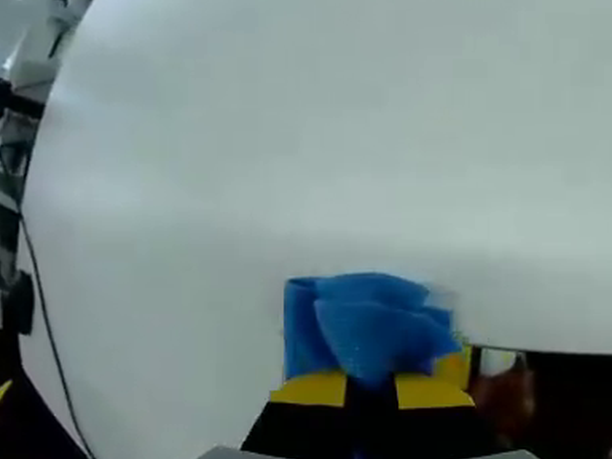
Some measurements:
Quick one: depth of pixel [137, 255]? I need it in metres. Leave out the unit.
0.214
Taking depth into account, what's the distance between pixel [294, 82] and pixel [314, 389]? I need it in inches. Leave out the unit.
5.9
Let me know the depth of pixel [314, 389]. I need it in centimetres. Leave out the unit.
9.2
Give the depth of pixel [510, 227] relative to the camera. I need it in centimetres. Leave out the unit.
11.6
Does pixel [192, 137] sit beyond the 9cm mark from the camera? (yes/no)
yes
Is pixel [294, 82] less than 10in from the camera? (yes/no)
yes
